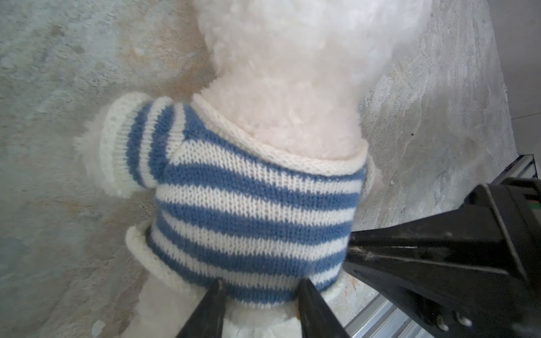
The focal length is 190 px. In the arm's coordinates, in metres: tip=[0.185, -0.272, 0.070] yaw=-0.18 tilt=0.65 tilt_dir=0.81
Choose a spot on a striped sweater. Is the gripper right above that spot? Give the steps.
Striped sweater: at (252, 222)
Spot straight below the gripper: (259, 289)
Offset right in the picture ≈ -0.009 m
Offset up in the picture ≈ 0.033 m
Picture right, in the arm's axes = (cos(yaw), sin(yaw)) = (cos(-0.18), sin(-0.18)) = (0.984, -0.179)
Picture up, in the arm's axes = (-sin(yaw), cos(yaw)) = (0.179, 0.984)
Move = offset right × picture right + offset up × picture up = -0.009 × (0.984, -0.179) + 0.033 × (0.179, 0.984) = (-0.003, 0.034) m
New position = tip + move = (0.185, -0.272) + (-0.003, 0.034) = (0.182, -0.238) m
Distance to move = √((-0.003)² + 0.034²) = 0.034 m
Lined up (within 0.02 m)? 0.034 ≥ 0.02, so no
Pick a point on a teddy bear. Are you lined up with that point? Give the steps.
Teddy bear: at (254, 162)
Spot straight below the gripper: (259, 289)
Offset right in the picture ≈ -0.009 m
Offset up in the picture ≈ 0.057 m
Picture right, in the arm's axes = (cos(yaw), sin(yaw)) = (cos(-0.18), sin(-0.18)) = (0.984, -0.179)
Picture up, in the arm's axes = (-sin(yaw), cos(yaw)) = (0.179, 0.984)
Move = offset right × picture right + offset up × picture up = -0.009 × (0.984, -0.179) + 0.057 × (0.179, 0.984) = (0.001, 0.058) m
New position = tip + move = (0.185, -0.272) + (0.001, 0.058) = (0.186, -0.214) m
Distance to move = √(0.001² + 0.058²) = 0.058 m
Lined up (within 0.02 m)? 0.058 ≥ 0.02, so no
